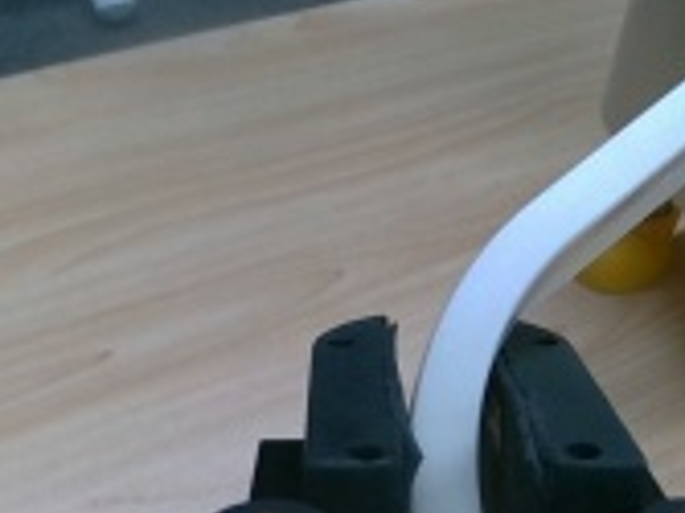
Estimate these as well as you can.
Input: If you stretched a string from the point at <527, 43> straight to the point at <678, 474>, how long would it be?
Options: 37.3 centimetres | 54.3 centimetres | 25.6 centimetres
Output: 25.6 centimetres
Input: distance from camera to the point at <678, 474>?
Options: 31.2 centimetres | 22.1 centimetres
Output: 31.2 centimetres
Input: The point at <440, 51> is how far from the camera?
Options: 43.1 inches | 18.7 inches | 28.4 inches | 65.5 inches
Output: 18.7 inches
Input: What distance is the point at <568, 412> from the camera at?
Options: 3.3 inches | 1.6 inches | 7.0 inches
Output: 3.3 inches
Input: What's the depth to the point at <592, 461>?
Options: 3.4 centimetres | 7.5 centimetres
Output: 7.5 centimetres
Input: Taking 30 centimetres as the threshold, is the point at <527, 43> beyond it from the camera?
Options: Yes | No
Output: Yes
